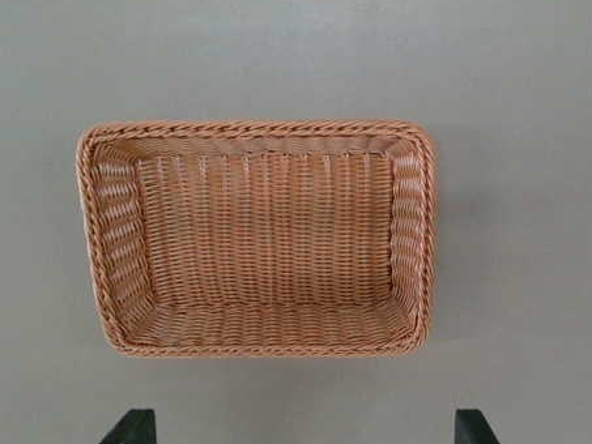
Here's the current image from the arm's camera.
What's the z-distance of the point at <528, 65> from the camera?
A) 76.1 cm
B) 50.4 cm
B
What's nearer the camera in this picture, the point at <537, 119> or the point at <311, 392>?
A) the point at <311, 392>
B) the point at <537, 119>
B
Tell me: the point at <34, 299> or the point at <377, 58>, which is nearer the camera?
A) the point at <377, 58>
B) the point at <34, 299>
A
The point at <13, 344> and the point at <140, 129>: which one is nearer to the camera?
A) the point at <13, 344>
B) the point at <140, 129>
B
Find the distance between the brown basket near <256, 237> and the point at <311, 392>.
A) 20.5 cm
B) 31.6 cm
A
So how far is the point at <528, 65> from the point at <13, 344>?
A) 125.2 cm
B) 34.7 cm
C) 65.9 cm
C
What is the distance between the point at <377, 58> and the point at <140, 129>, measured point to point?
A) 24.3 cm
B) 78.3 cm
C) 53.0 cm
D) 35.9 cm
A
